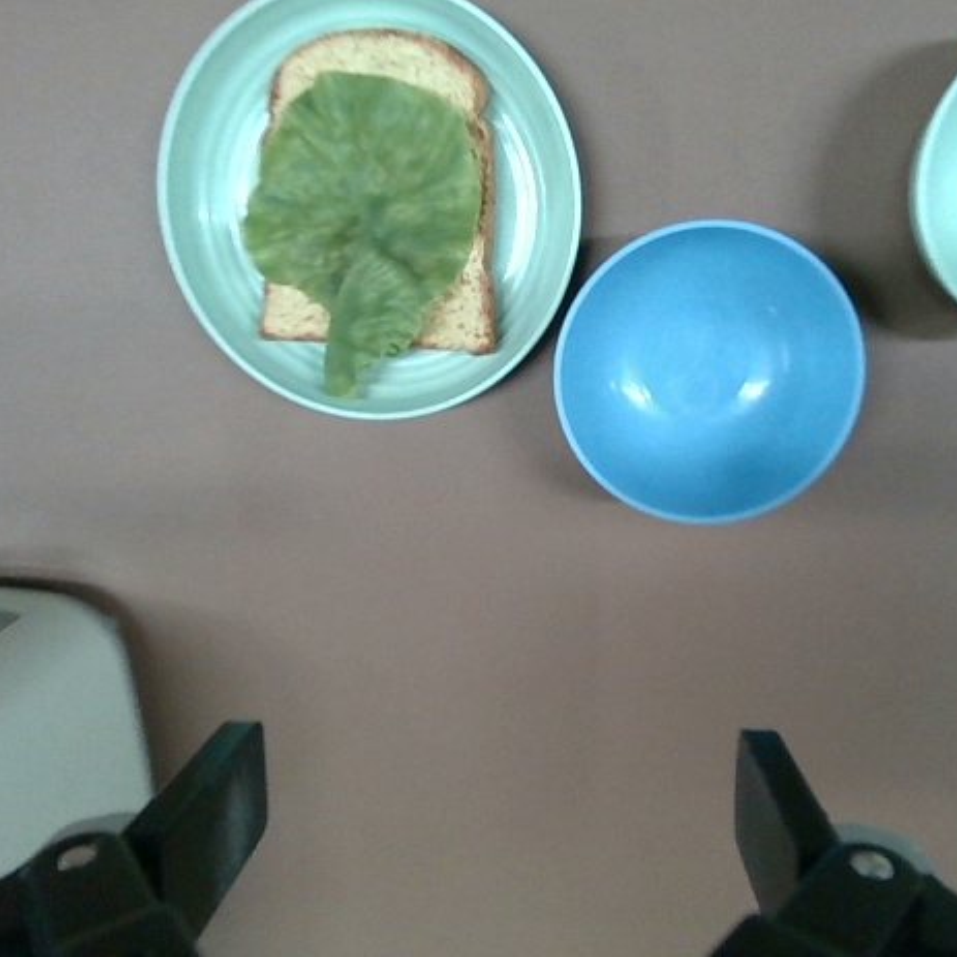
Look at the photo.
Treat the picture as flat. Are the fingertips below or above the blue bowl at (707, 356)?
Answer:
Below.
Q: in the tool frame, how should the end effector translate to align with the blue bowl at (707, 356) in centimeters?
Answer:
Right: 8.7 centimetres, up: 9.7 centimetres.
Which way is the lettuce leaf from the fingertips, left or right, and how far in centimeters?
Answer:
Left: 7.6 centimetres.
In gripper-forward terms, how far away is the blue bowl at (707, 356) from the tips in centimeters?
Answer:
24.0 centimetres.
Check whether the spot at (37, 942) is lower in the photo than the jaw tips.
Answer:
Yes.
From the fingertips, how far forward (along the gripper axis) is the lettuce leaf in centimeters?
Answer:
21.5 centimetres.
